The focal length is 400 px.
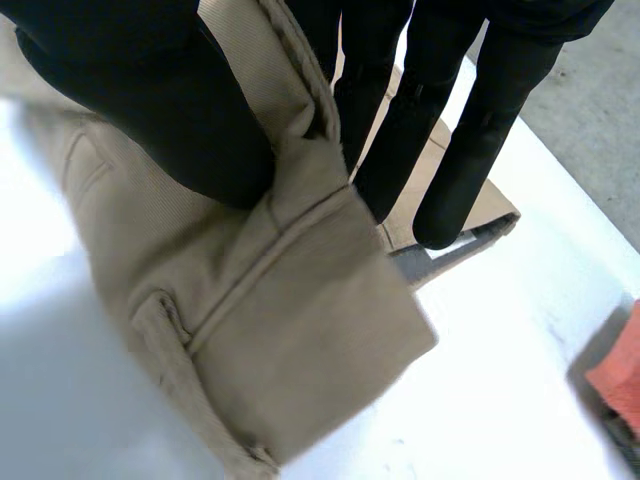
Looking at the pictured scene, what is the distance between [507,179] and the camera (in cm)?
43.0

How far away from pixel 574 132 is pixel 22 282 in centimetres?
68.4

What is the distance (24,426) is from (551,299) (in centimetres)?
36.2

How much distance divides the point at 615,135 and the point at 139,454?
2.227ft

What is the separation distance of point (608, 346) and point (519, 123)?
0.38 m

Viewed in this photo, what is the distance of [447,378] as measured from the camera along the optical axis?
22.0 centimetres

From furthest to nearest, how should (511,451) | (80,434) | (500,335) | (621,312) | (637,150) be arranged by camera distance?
1. (637,150)
2. (621,312)
3. (500,335)
4. (511,451)
5. (80,434)

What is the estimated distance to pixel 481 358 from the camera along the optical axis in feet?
0.81

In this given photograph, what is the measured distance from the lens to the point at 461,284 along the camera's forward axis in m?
0.28

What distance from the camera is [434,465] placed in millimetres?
185

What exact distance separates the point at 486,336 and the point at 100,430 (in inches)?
8.89

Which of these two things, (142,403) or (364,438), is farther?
(364,438)

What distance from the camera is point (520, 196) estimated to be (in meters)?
0.42

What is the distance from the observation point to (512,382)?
248mm

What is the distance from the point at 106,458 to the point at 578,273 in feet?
1.42

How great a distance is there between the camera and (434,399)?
0.679 feet

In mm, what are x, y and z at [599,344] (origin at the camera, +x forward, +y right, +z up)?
(339, 246, -94)

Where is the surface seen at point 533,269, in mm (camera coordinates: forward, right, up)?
(347, 192, -29)

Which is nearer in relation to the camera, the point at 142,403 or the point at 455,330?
the point at 142,403

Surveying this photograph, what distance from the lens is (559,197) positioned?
50.8 cm

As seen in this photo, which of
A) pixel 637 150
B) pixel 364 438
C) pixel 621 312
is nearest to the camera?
pixel 364 438

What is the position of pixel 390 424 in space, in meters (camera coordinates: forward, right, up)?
(0.185, 0.035, -0.088)

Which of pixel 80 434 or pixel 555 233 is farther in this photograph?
pixel 555 233
